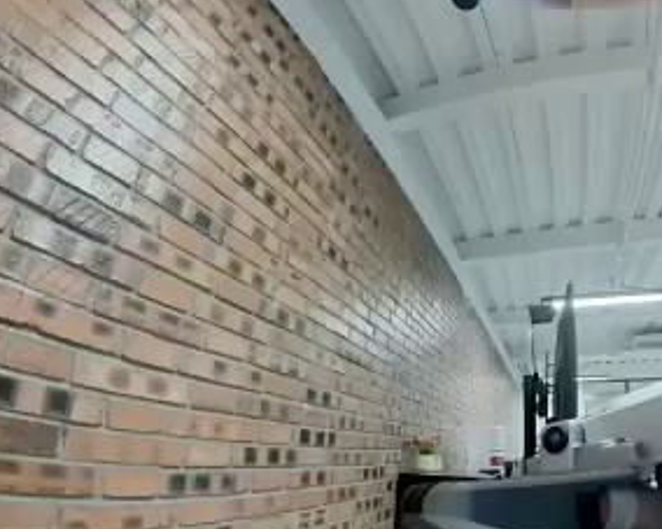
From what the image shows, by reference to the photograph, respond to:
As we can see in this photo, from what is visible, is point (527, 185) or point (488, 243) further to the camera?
point (488, 243)

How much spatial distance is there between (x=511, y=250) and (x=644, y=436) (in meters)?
2.639

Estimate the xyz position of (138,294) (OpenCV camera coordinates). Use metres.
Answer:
(-0.360, 0.044, 0.646)

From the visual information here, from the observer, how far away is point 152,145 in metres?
0.720

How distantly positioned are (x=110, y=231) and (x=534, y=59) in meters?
1.722

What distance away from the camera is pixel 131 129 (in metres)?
0.684

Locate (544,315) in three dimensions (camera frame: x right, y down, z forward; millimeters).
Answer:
(970, 202, 1417)

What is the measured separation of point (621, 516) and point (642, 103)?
2016mm

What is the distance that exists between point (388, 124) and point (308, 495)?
1.634 m

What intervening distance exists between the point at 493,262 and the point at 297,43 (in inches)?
88.52

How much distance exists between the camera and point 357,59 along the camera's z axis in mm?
1622

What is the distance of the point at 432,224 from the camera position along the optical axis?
2.084 meters

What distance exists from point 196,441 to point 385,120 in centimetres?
157.6

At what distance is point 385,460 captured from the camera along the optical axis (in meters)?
1.262

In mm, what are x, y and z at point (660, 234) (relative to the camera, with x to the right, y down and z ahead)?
(2232, -346, 1845)

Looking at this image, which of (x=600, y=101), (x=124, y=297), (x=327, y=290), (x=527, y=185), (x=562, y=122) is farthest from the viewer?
(x=527, y=185)

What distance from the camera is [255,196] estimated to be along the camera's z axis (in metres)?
0.944

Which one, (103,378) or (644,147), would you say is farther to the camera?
(644,147)

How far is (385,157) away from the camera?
5.419 ft

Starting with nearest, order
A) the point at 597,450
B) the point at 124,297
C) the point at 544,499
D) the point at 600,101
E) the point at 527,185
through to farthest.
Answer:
the point at 544,499
the point at 597,450
the point at 124,297
the point at 600,101
the point at 527,185

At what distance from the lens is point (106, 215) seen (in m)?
0.621

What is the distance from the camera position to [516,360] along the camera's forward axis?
3716 mm

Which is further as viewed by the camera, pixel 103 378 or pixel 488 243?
pixel 488 243
